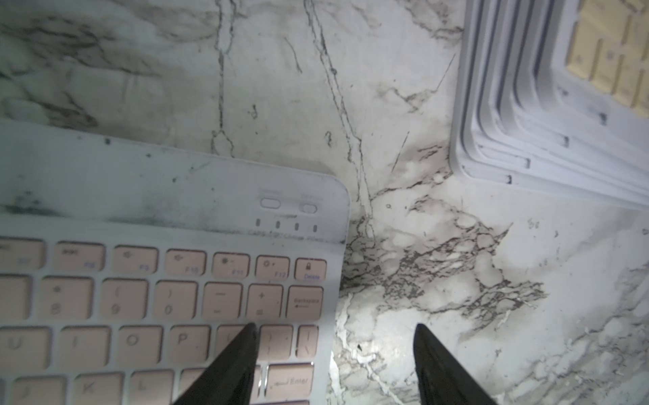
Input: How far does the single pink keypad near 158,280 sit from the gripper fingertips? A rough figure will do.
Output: 7cm
